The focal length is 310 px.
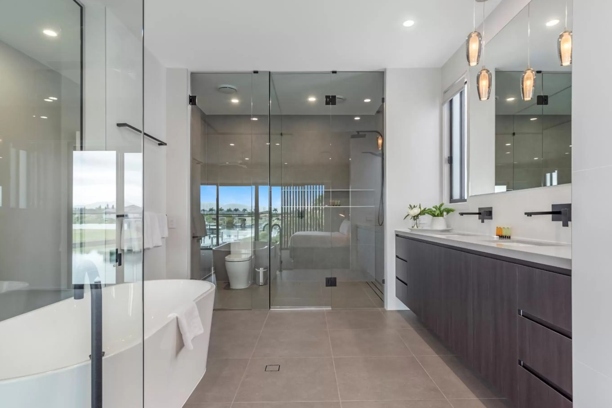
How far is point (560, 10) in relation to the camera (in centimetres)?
184

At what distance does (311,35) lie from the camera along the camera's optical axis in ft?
9.20

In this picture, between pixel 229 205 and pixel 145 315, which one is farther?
pixel 229 205

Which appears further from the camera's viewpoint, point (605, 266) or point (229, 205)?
point (229, 205)

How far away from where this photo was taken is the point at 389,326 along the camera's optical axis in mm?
2999

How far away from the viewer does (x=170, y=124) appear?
142 inches

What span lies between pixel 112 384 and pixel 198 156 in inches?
114

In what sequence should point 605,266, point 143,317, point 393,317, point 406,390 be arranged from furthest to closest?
point 393,317, point 406,390, point 143,317, point 605,266

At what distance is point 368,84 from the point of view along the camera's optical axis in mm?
3653

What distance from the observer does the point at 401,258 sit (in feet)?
10.7

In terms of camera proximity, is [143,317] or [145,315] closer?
[143,317]

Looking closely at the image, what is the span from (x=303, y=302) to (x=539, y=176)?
2651 mm

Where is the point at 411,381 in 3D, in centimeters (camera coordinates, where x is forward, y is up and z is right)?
(201, -115, 68)

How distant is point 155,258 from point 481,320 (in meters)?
3.00

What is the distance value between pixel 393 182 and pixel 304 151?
3.57ft

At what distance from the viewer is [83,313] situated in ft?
3.51

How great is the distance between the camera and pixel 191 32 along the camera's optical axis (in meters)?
2.80

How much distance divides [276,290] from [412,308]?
155cm

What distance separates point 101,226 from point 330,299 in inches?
119

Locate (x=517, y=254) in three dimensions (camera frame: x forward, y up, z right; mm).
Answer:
(1456, -236, 997)

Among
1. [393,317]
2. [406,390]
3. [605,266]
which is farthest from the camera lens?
[393,317]

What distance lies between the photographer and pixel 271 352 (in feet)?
8.13

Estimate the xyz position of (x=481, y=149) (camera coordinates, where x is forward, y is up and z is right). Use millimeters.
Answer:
(2703, 480, 1539)
